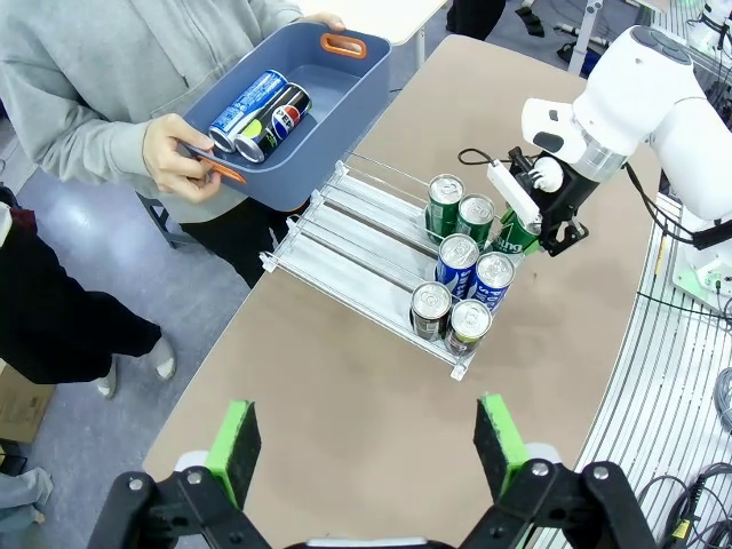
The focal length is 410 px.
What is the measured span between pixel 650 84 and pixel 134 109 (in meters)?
0.649

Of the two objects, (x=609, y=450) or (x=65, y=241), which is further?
(x=65, y=241)

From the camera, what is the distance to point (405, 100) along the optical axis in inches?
32.78

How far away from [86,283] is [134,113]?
1.699 metres

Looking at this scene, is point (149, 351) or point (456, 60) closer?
point (456, 60)

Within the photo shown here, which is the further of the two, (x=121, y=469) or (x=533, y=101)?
(x=121, y=469)

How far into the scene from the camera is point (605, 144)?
1.181 ft

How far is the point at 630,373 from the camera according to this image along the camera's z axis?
0.680 meters

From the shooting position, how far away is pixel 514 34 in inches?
86.26

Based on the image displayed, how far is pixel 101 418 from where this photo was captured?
1480mm

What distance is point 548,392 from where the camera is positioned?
572 mm

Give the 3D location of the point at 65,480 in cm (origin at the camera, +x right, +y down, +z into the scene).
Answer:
(-138.6, 92.8, 136.1)

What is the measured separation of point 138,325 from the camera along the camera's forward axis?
1.335 meters

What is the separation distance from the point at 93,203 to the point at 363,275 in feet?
6.913

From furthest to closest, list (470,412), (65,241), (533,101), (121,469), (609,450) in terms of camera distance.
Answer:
(65,241), (121,469), (609,450), (470,412), (533,101)

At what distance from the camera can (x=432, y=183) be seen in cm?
57.0

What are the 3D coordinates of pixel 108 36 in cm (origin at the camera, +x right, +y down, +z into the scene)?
(-34.8, -32.6, 40.4)

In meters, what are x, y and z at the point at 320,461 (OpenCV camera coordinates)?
(-0.069, 0.270, 0.568)

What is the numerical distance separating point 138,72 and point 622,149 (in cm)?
62.0

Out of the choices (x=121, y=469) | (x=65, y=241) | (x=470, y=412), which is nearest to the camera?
(x=470, y=412)

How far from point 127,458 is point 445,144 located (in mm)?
1660

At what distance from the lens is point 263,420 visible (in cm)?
59.9

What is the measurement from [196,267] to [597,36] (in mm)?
2876
